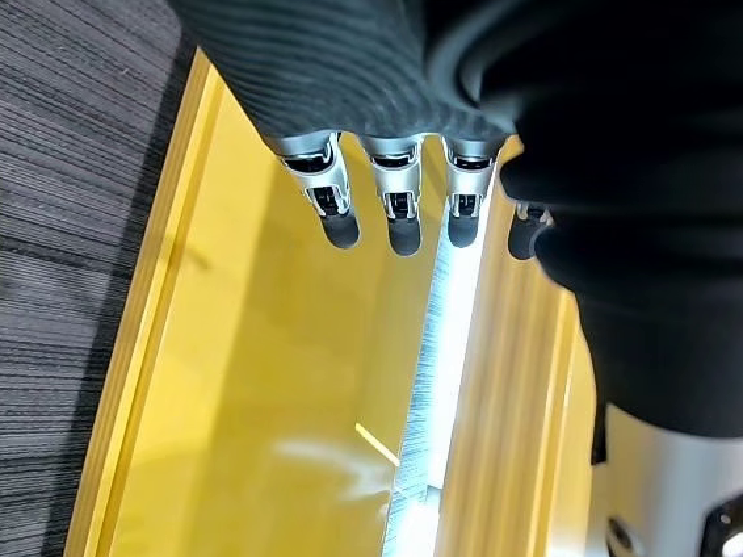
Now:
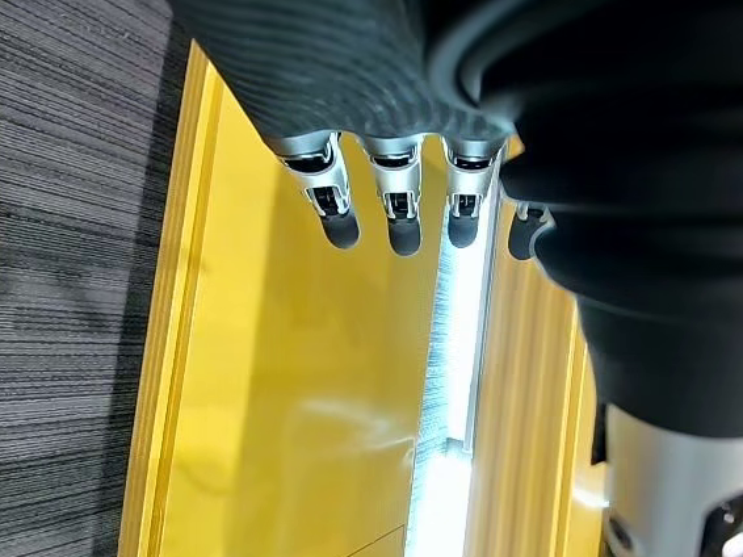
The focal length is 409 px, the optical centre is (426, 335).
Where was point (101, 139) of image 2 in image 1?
[88, 170]
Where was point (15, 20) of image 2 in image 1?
[10, 50]
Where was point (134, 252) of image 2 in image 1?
[110, 285]
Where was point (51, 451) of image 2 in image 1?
out of view
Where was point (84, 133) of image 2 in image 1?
[70, 163]
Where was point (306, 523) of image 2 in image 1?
out of view
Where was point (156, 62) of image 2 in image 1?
[154, 98]
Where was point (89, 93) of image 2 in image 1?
[80, 125]
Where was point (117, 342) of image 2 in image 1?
[81, 377]
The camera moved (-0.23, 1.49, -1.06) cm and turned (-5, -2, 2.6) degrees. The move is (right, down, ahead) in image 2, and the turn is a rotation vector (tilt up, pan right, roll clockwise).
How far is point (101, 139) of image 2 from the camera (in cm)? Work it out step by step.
Match in image 1: (88, 170)
Lens distortion: small
Without the rotation = (88, 170) rotated by (5, 2, -2.6) degrees = (91, 148)
Shift in x = 91 - 101 = -10 px
Pixels from centre = 91 - 426 = -335 px
Depth = (focal length * move right - pixels from centre * move ahead) / shift = (409 * (-0.23) - (-335) * (-1.06)) / (-10) = (-94.07 - 355.1) / (-10) = -449.17 / (-10) = 44.9 cm
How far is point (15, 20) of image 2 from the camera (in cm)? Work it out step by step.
Match in image 1: (10, 50)
Lens distortion: too large to triangulate
Depth ≈ 38.8 cm
